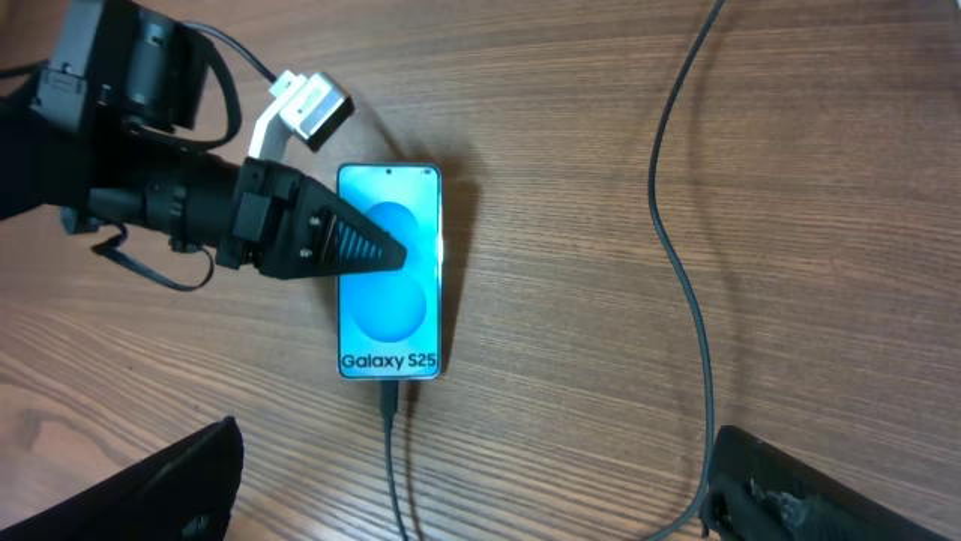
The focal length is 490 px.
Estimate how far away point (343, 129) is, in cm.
41.2
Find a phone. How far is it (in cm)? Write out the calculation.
Pixel: (388, 301)
Edges: (389, 164), (389, 379)
Apparent span = 379 − 164 = 215 px
True span ≈ 14.1 cm
Depth = focal length × true span / apparent span = 490 × 14.1 / 215 = 32.1 cm
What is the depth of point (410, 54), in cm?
39.6
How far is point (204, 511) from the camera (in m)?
0.083
